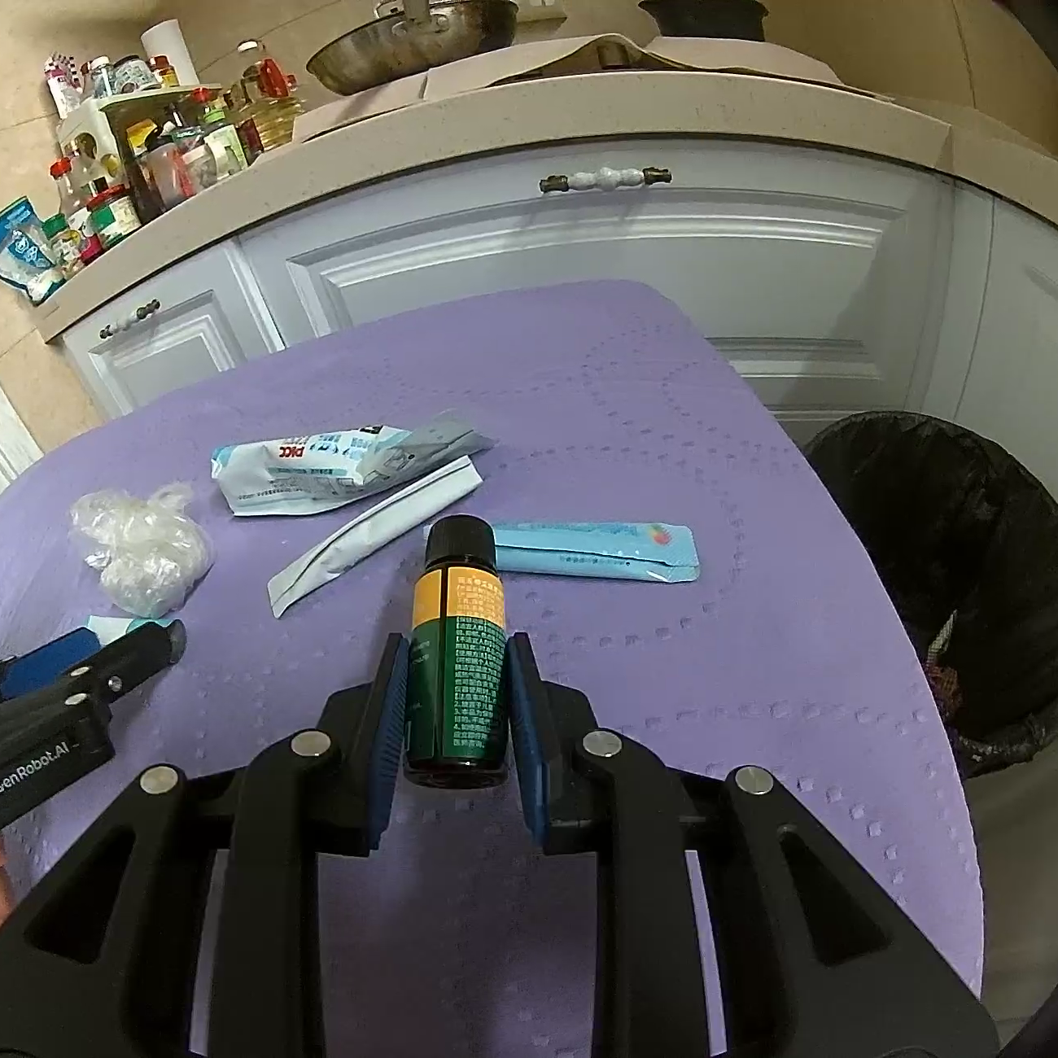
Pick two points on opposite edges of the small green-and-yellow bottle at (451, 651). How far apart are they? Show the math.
Physical size ≈ 2.3 cm
Edge pixels: (409, 650), (506, 653)
Size in pixels = √((506 - 409)² + (653 - 650)²) = 97 px
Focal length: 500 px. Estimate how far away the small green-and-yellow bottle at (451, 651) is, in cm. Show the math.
Depth = focal length · physical size / size in pixels = 500 · 2.3 / 97 = 11.9 cm
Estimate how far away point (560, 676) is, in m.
0.135
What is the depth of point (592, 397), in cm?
23.2
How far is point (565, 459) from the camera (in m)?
0.204
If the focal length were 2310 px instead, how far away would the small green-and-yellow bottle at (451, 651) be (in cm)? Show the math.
Depth = focal length · physical size / size in pixels = 2310 · 2.3 / 97 = 54.8 cm
